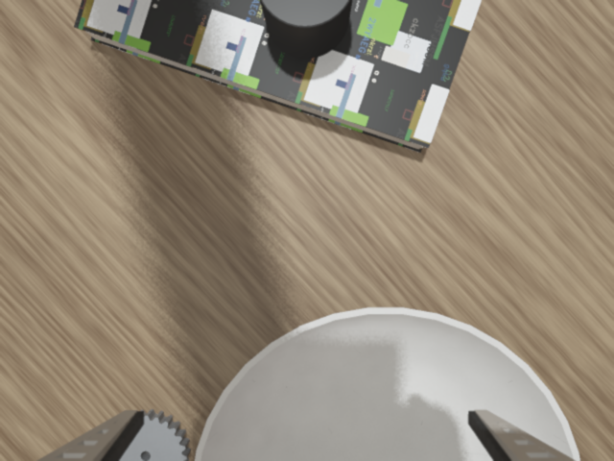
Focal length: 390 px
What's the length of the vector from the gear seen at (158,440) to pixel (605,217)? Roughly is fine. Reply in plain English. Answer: 12 inches
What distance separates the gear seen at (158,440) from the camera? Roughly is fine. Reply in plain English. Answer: Roughly 9 inches from the viewpoint.
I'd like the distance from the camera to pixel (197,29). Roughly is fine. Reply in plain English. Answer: 8 inches from the camera.
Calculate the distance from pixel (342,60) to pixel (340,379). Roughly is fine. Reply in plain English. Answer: approx 7 inches
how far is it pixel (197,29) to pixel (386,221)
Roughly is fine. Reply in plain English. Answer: Around 6 inches, point to point.
